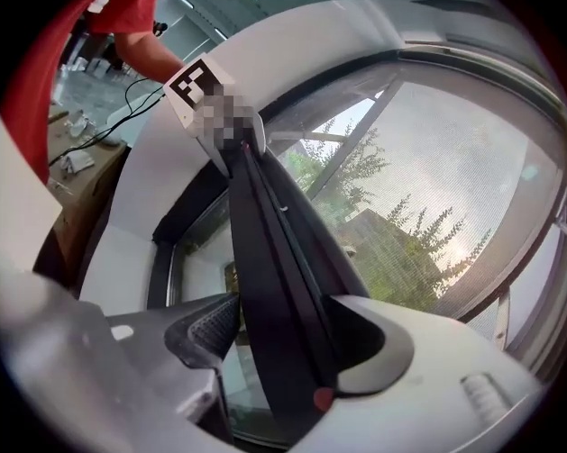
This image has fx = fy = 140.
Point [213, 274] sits 802 millimeters from the camera.
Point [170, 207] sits 476 millimeters from the camera.
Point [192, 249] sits 699 millimeters from the camera.
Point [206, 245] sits 708 millimeters from the camera.
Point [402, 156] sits 340 millimeters from the camera.
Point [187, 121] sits 140 millimeters from the camera.
